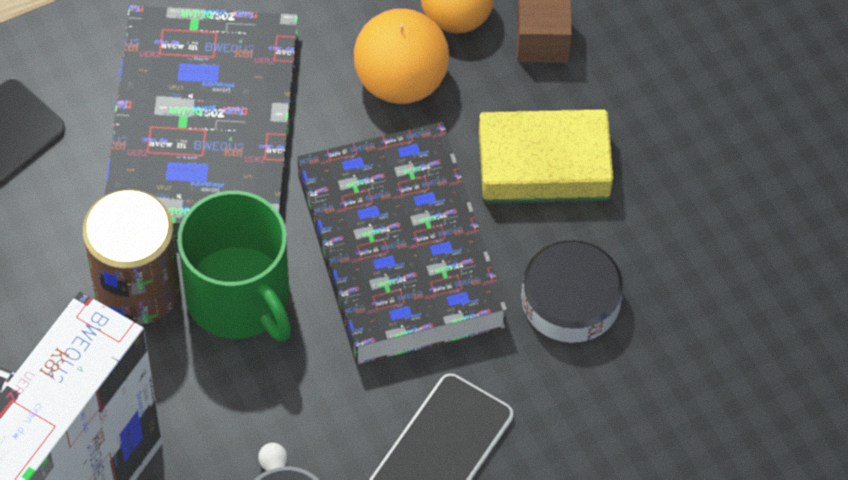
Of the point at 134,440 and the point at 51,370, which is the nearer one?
the point at 51,370

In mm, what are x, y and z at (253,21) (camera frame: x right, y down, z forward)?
(-153, -196, 2427)

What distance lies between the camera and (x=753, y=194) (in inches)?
93.63

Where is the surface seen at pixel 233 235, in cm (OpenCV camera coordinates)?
(-16.4, -0.4, 232.1)

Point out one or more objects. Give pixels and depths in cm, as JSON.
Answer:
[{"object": "can", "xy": [572, 291], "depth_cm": 228.8}, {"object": "block", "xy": [543, 30], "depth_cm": 240.4}]

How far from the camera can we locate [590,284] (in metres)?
2.292

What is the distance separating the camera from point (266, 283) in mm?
2236

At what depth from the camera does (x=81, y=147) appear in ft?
7.843

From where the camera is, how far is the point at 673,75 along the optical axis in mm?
2437

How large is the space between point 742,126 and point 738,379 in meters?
0.252

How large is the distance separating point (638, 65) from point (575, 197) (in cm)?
15.4

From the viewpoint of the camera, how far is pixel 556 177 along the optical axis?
2341mm

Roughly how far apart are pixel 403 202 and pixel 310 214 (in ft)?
0.283

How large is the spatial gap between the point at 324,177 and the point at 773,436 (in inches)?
17.47

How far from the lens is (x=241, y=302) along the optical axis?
224.5 cm

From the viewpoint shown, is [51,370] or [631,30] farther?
[631,30]

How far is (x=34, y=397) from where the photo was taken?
2.037 m
